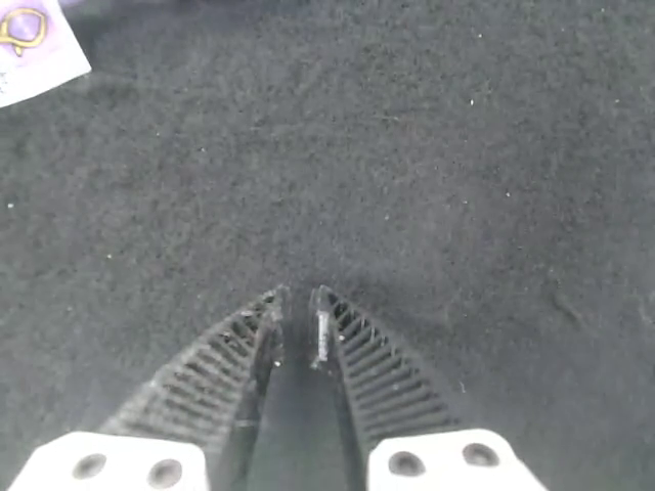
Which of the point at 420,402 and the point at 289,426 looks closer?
the point at 420,402

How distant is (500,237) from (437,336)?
4.1 cm

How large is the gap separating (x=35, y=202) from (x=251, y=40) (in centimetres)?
8.9

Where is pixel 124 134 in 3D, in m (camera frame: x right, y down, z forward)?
(-0.065, -0.035, 0.153)

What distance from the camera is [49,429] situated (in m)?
0.141

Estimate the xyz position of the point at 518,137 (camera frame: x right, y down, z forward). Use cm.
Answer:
(7.1, -3.7, 16.6)

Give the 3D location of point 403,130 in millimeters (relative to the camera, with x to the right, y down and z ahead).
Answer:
(29, -39, 163)

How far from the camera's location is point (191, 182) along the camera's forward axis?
15.4 centimetres

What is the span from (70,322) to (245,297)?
0.054 m

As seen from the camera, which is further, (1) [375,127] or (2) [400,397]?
(1) [375,127]

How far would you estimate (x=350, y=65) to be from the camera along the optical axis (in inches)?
6.45

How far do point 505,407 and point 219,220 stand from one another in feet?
0.373

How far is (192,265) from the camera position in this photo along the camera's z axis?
5.93 inches

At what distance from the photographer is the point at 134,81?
155 mm

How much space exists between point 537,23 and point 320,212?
0.108m

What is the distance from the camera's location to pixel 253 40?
0.529 ft

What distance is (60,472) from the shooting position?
0.072 m

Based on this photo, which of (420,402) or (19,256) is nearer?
(420,402)

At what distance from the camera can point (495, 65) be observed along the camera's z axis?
0.553 feet

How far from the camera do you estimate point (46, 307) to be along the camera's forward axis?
0.475 feet

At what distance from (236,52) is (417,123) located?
6.7 cm
